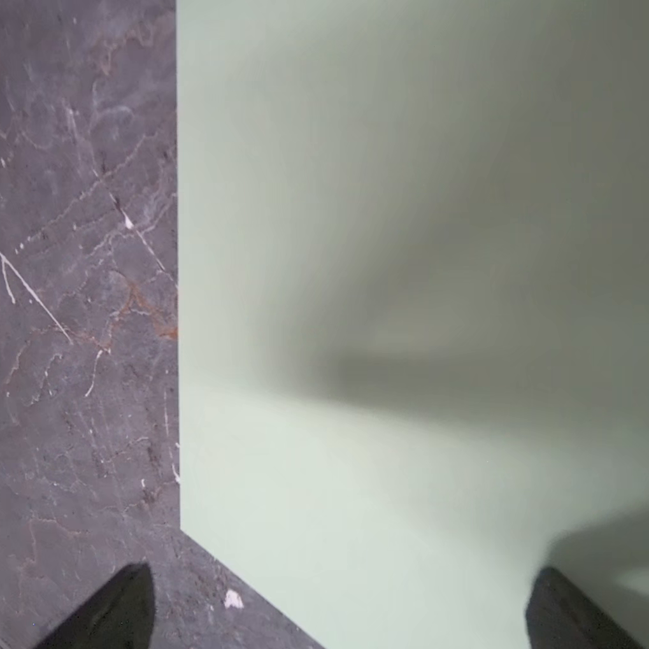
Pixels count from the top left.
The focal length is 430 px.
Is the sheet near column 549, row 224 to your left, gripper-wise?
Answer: No
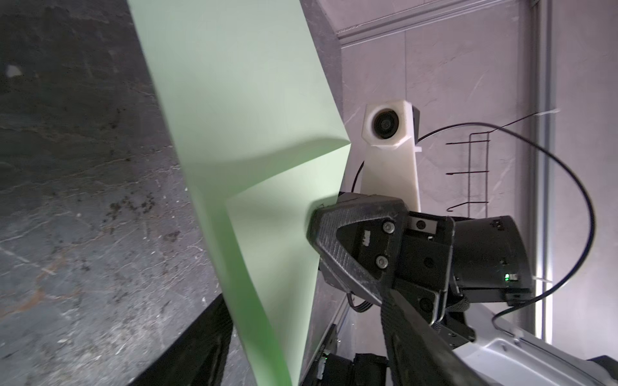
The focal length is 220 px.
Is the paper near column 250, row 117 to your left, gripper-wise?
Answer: Yes
